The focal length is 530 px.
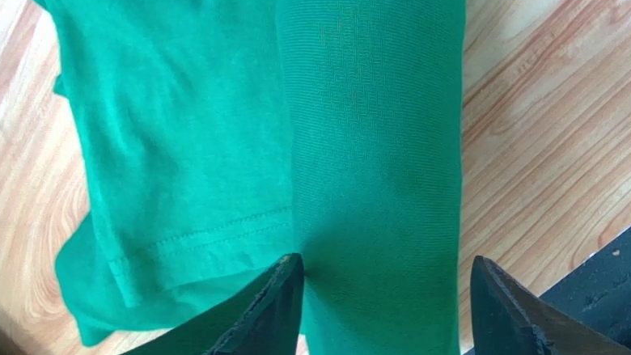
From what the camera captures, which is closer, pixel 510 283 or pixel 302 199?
pixel 510 283

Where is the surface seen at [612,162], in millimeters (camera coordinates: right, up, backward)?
(96, 5, -158)

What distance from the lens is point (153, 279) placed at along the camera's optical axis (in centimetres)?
24.2

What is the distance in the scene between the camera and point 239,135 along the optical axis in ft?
0.73

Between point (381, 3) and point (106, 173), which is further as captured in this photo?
point (106, 173)

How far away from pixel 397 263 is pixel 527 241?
0.192 feet

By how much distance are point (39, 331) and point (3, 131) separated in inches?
4.65

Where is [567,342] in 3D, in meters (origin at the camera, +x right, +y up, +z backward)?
(0.042, -0.028, -0.081)

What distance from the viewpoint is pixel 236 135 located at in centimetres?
22.2

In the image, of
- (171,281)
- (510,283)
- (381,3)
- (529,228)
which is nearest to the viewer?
(510,283)

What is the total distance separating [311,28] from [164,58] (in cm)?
10.0

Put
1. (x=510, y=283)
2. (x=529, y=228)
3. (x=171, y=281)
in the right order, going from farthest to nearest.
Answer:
(x=171, y=281)
(x=529, y=228)
(x=510, y=283)

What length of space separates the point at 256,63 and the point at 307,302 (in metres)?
0.10

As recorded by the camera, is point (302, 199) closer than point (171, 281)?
Yes

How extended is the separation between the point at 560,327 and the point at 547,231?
90mm

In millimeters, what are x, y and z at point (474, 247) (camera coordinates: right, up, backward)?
(58, -26, -186)

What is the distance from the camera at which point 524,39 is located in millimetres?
170

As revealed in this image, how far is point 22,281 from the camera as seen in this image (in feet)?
1.09

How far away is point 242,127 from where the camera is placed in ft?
0.72

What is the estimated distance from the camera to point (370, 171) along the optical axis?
145mm

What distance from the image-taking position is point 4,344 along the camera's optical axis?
0.35 metres

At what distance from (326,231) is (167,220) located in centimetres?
11.1

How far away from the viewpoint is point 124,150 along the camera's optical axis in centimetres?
24.1
